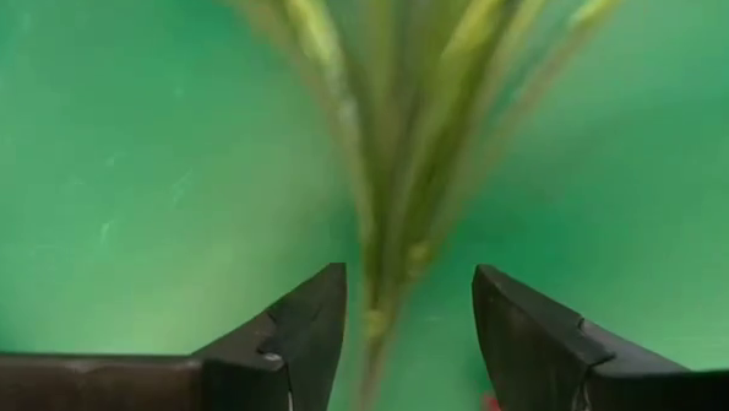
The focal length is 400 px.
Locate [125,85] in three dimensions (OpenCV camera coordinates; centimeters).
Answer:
(-8.4, -4.2, 14.2)

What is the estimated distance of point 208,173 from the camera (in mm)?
141

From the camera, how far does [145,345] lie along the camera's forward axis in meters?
0.15

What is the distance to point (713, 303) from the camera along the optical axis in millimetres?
123

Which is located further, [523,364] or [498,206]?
[498,206]

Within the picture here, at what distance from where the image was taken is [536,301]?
0.08m

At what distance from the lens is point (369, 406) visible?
0.14 metres

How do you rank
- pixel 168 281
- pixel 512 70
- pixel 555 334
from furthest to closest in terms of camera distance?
1. pixel 168 281
2. pixel 512 70
3. pixel 555 334

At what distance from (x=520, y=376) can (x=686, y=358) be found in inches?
3.27

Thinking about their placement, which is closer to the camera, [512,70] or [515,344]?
[515,344]

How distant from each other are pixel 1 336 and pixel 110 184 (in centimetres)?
8.0

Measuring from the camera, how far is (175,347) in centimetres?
15.0

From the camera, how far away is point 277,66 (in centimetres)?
13.0

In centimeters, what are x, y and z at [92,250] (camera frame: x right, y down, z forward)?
(-10.3, 1.7, 15.0)

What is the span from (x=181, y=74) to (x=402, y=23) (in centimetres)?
7.8

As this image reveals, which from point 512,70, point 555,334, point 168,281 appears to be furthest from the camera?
point 168,281

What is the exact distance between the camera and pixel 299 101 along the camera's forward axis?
12.9 centimetres

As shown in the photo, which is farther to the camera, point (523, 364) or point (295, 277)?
point (295, 277)

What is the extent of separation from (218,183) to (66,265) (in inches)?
2.79

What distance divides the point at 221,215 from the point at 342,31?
0.07 metres

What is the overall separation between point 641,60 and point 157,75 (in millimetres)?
157

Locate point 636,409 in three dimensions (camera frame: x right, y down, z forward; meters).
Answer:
(0.033, 0.025, 0.047)

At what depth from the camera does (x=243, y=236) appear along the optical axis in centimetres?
14.1
